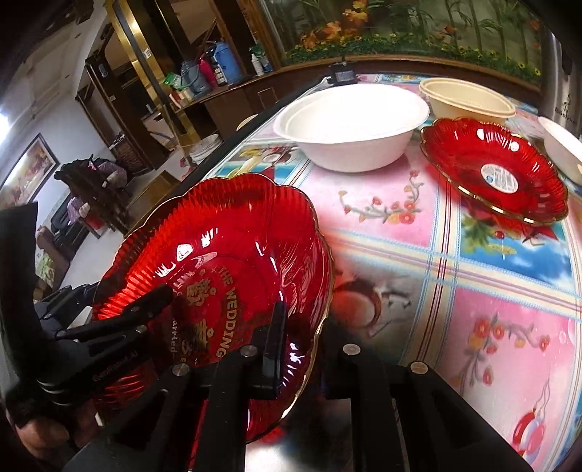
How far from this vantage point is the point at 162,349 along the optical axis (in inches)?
5.45

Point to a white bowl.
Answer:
[349,134]

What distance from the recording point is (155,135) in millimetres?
2939

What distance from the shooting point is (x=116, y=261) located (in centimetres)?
16.0

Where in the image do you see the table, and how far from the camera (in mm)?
[437, 254], 126 mm

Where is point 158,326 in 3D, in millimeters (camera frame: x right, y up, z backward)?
(-115, -63, -152)

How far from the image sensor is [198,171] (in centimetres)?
30.8

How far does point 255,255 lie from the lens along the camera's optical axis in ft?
0.54

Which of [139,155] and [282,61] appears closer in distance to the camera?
[282,61]

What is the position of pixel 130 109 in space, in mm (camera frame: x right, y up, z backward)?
(-2593, 2195, -2212)

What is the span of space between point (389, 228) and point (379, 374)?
11.1 cm

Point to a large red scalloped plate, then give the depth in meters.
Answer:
(218,236), 0.182 meters

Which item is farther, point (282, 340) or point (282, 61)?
point (282, 61)

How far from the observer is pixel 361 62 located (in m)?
0.82

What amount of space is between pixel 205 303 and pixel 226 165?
8.26 inches

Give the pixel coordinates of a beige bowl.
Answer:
[469, 98]

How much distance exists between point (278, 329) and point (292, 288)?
0.05 m

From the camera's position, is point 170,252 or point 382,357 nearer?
point 382,357

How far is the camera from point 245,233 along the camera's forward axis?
17.4cm

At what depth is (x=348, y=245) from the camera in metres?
0.15

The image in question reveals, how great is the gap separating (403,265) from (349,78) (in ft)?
1.53
